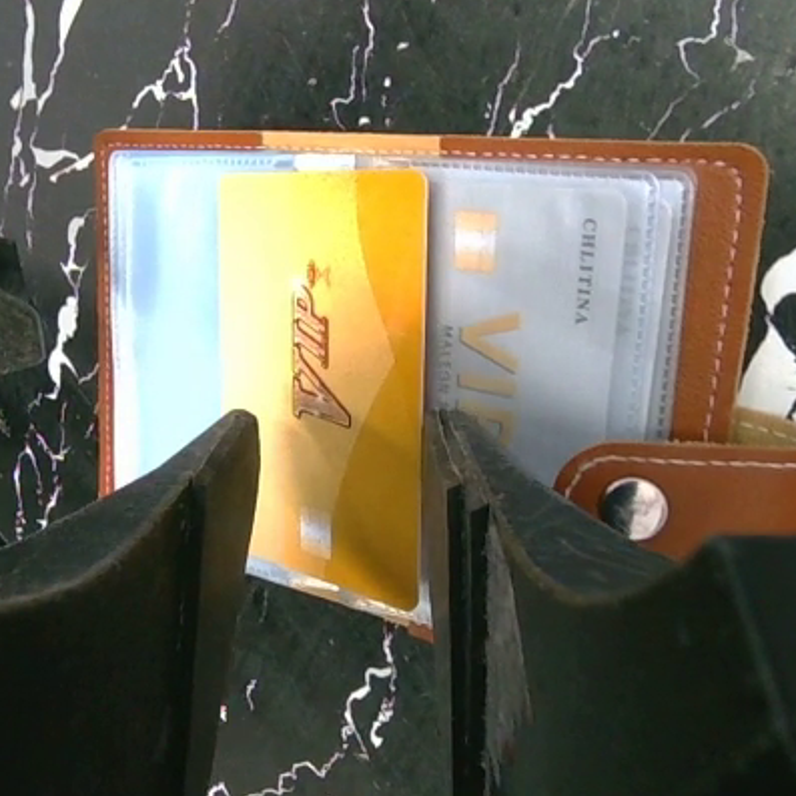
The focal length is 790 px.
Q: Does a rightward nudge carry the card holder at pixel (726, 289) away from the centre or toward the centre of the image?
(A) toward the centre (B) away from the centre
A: (B) away from the centre
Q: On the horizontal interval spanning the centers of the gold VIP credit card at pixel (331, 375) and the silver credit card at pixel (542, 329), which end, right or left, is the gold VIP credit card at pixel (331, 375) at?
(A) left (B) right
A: (A) left
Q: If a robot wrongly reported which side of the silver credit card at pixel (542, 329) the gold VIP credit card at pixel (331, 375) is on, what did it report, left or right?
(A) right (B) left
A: (A) right
